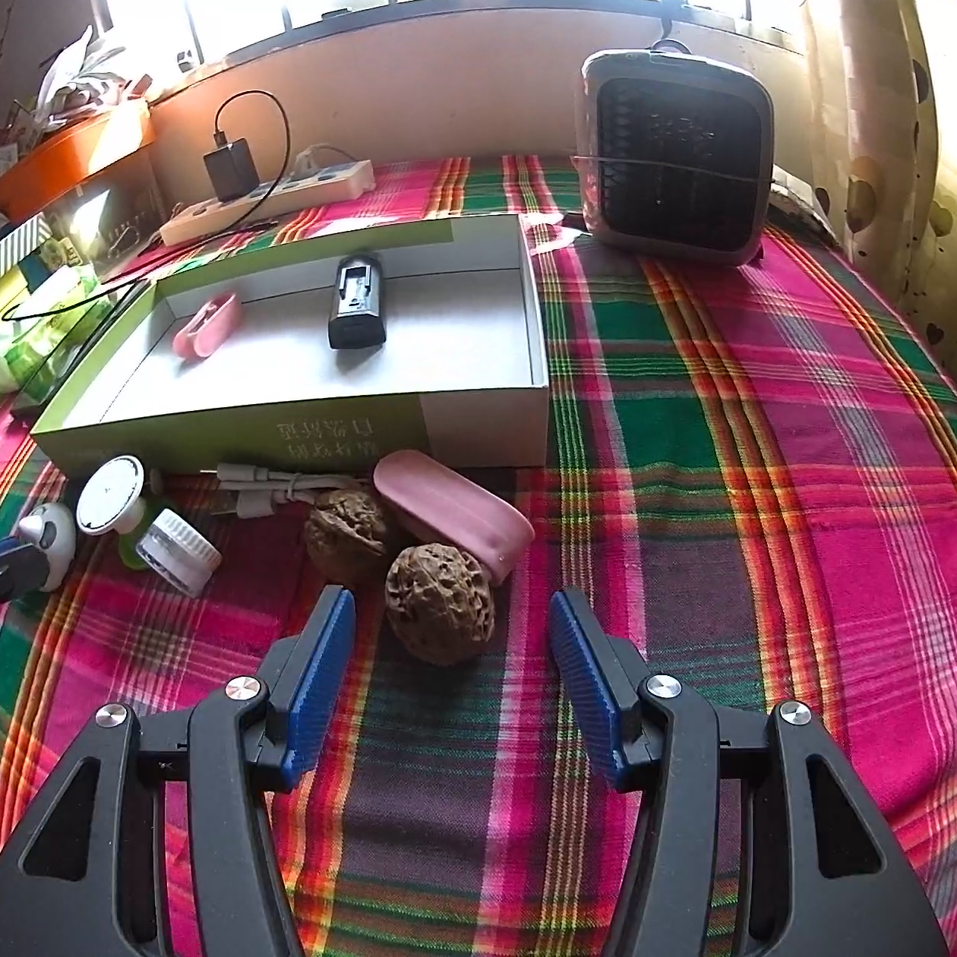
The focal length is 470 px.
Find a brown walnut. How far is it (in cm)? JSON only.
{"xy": [440, 611], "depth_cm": 10.4}
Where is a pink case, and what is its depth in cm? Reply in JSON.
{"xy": [454, 513], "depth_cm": 12.4}
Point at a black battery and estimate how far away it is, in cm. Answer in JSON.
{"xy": [355, 307], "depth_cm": 20.0}
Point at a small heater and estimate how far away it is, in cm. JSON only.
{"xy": [676, 171], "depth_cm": 19.1}
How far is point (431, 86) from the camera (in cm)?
39.9
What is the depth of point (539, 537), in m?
0.141
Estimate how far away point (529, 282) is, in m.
0.173
